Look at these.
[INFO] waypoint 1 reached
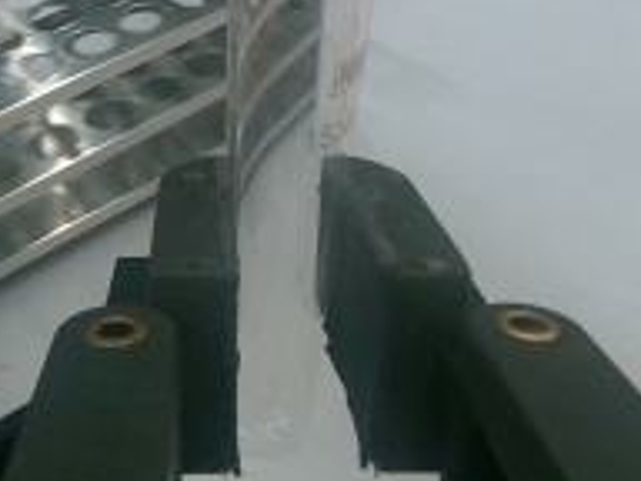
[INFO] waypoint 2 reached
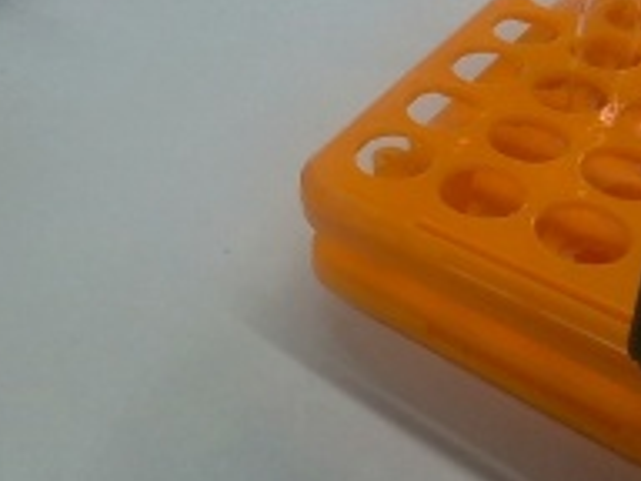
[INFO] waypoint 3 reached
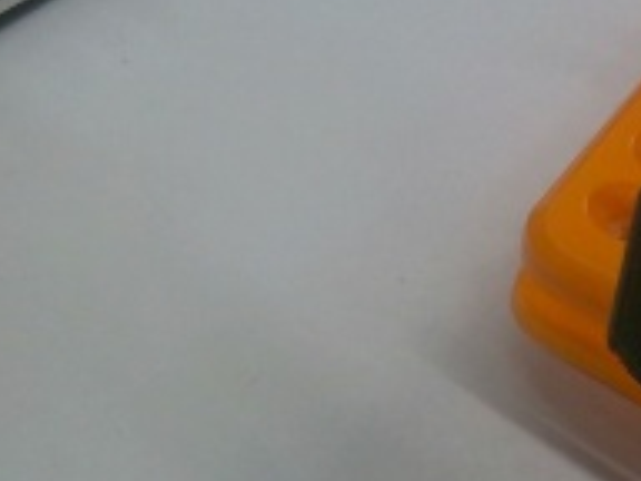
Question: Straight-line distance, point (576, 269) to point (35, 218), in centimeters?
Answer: Approximately 17.2 cm

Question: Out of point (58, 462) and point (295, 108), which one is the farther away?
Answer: Point (295, 108)

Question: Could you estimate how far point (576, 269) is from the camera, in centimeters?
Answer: Approximately 16.3 cm

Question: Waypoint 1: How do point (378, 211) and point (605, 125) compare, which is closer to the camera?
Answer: Point (378, 211)

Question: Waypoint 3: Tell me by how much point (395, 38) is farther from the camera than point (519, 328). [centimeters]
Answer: Approximately 8.9 cm

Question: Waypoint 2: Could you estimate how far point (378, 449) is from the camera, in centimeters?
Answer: Approximately 17.4 cm

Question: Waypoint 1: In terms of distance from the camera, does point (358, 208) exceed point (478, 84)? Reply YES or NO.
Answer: NO

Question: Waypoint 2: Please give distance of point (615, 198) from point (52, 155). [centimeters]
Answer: Approximately 18.8 cm

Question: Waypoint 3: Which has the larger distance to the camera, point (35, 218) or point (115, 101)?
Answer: Point (115, 101)

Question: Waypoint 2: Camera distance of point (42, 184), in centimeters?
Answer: Approximately 24.5 cm

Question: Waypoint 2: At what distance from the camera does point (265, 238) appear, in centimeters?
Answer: Approximately 22.4 cm

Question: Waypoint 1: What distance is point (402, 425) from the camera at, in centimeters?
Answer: Approximately 7.9 cm

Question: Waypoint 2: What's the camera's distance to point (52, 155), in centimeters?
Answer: Approximately 25.8 cm

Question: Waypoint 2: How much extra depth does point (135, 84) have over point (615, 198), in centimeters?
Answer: Approximately 12.2 cm

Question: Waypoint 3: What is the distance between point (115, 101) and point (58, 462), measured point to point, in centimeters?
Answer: Approximately 14.9 cm

